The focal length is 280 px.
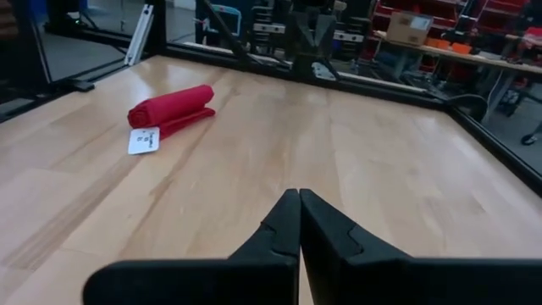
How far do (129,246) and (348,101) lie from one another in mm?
483

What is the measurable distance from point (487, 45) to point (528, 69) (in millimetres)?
544

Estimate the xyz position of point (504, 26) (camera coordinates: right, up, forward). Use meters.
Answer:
(2.419, 1.315, 2.840)

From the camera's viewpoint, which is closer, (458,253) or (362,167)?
(458,253)

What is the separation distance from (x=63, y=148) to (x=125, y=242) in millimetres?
150

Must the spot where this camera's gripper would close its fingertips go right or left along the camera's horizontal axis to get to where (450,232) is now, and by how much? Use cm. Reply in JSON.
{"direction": "right", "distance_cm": 17.3}

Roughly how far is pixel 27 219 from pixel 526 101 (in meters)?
4.027

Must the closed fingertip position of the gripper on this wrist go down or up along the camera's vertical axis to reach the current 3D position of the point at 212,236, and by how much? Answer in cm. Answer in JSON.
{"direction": "down", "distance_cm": 5.1}

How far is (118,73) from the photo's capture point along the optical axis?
49.1 centimetres

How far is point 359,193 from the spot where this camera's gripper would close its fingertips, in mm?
220

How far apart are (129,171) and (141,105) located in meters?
0.098

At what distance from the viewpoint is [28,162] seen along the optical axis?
25.9cm

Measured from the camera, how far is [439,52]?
225.6 centimetres

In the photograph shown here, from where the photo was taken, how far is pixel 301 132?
0.405 m

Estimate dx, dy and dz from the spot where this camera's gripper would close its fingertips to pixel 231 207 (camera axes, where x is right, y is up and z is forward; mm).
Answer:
(-48, -33, 148)

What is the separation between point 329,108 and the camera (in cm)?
50.8

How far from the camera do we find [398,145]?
0.426 metres

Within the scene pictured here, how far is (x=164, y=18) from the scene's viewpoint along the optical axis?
0.608 metres

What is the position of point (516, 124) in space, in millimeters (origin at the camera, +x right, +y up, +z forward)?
(2558, 302, 2853)

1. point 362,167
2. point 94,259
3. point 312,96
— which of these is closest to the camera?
point 94,259

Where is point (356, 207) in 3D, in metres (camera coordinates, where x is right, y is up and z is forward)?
(0.088, -0.058, 0.287)

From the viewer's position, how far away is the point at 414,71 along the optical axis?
3054mm

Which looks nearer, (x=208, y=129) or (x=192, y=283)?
(x=192, y=283)

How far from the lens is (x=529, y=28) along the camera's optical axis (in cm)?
266.8

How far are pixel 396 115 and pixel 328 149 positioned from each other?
0.817 ft

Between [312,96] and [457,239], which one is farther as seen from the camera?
[312,96]

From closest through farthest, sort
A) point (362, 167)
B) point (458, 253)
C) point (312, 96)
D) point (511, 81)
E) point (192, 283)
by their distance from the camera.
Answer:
1. point (192, 283)
2. point (458, 253)
3. point (362, 167)
4. point (312, 96)
5. point (511, 81)
